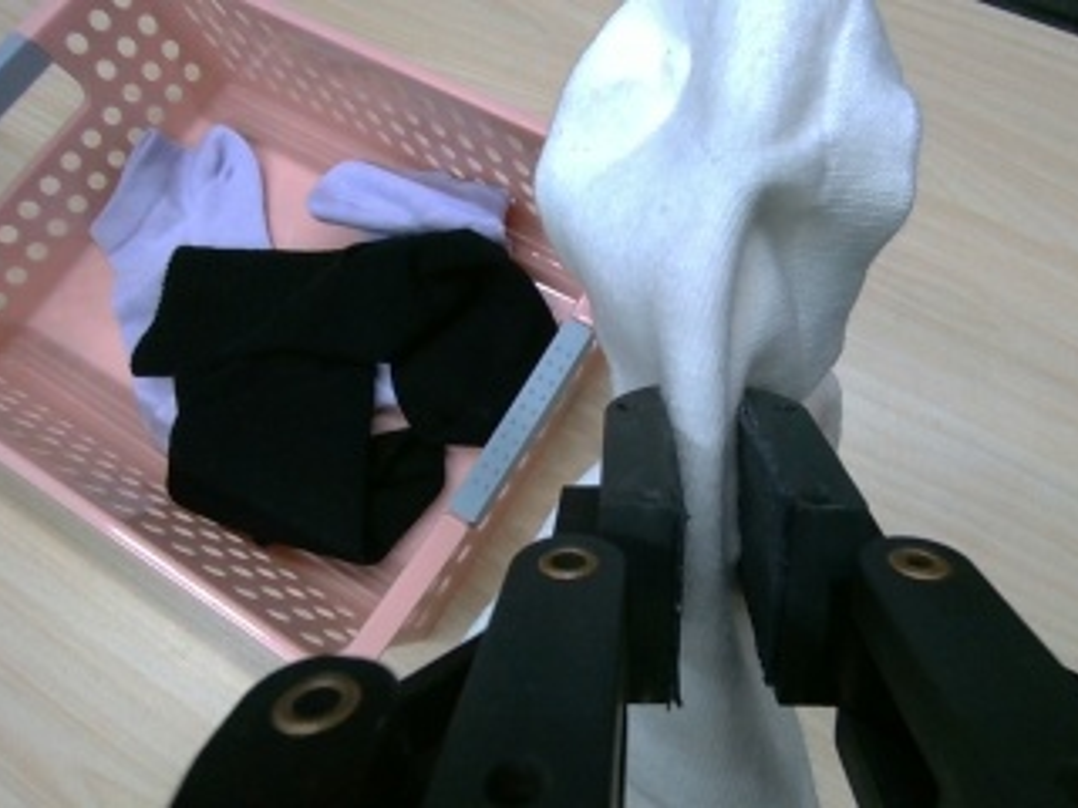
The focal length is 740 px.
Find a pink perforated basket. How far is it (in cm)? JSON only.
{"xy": [183, 65], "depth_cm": 37.8}
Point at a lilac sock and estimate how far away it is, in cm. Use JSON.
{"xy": [365, 196], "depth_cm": 34.7}
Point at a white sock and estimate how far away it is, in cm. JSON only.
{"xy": [732, 149], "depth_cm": 9.1}
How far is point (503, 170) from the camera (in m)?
0.33
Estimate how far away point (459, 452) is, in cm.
33.3
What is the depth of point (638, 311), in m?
0.10
